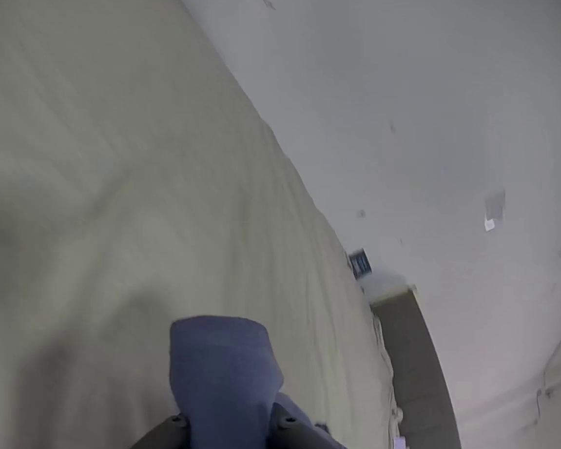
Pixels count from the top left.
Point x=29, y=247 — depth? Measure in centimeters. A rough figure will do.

10 cm.

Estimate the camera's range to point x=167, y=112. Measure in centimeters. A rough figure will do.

32 cm.

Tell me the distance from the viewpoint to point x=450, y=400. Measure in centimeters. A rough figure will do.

95 cm.

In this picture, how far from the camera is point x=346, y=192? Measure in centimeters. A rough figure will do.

129 cm.

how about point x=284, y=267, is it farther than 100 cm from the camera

Nope.

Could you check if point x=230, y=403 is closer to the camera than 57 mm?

Nope.

